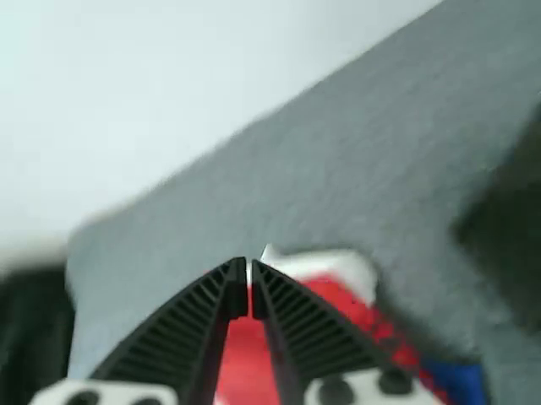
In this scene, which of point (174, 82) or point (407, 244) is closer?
point (407, 244)

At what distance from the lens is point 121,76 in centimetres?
43.3

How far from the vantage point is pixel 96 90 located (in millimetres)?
440

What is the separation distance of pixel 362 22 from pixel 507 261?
0.312 meters

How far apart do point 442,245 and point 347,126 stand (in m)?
0.175

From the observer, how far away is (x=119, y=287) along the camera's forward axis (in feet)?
1.734

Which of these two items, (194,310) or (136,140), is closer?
(194,310)

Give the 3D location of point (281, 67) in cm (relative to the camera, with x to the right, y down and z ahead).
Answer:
(1.6, -16.8, 47.6)

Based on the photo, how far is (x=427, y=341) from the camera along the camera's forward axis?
0.324 meters

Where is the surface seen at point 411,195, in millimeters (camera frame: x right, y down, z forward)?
(141, -8, 379)

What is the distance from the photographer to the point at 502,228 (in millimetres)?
321

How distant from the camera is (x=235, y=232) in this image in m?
0.468

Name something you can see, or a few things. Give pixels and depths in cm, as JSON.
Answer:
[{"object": "red shirt", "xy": [343, 297], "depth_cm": 30.7}]

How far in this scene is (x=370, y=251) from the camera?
378 millimetres

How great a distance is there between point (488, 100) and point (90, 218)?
0.572 meters

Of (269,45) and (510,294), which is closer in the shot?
(510,294)

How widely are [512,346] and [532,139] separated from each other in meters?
0.182

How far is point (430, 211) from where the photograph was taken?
0.365 meters
